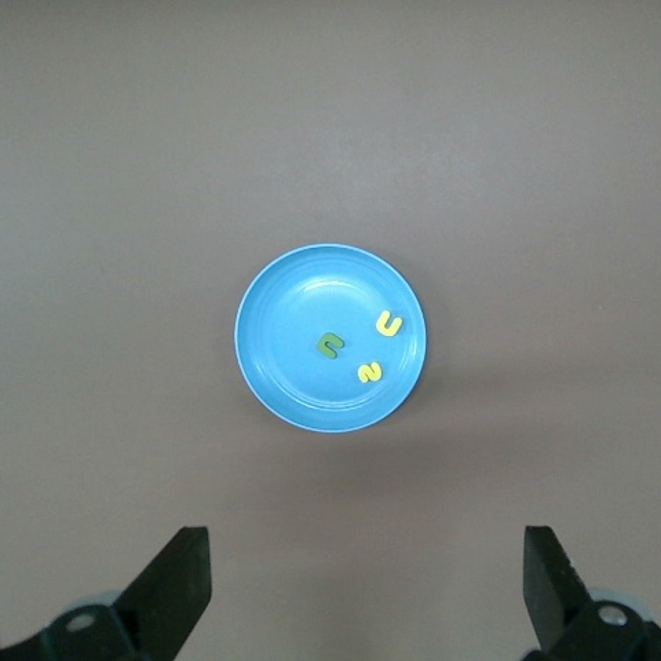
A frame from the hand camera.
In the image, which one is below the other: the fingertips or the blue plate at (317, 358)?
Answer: the fingertips
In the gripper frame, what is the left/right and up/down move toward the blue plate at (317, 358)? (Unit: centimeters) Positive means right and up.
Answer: -8.1, 0.3
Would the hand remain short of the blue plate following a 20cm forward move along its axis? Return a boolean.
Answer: true
